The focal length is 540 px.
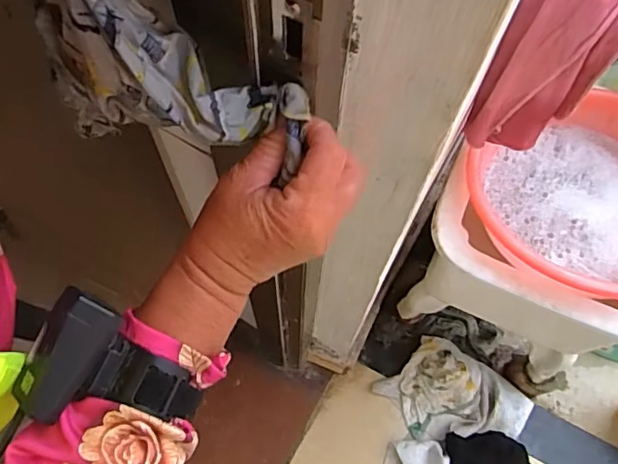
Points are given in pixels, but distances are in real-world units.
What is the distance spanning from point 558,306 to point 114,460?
2.109ft

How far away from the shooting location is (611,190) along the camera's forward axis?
863 millimetres

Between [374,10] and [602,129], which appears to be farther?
[602,129]

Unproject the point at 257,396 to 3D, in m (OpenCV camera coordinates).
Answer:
(-0.111, 0.351, 1.143)

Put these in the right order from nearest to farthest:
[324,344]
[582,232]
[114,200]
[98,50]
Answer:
[98,50]
[582,232]
[324,344]
[114,200]

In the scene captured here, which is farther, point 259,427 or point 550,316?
point 259,427

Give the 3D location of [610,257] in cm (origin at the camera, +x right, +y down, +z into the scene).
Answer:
(44.0, 3.8, 82.4)

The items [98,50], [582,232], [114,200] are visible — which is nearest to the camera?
[98,50]

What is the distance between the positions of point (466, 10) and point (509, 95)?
41.9 centimetres

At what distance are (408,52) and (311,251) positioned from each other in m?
0.126

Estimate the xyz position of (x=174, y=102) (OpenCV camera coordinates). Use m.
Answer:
(-0.075, -0.072, 0.298)

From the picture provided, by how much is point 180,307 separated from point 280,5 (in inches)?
6.80

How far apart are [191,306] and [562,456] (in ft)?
3.515

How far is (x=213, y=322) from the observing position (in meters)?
0.321

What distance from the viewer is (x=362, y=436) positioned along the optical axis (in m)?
1.109

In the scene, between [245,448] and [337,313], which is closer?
[337,313]

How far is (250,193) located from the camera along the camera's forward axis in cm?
31.6

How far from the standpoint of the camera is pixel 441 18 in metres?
0.282

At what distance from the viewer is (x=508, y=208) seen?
0.848m

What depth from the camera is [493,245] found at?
769 mm

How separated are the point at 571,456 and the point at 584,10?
0.907 meters

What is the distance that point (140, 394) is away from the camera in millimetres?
291

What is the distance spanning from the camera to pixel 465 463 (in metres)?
1.072
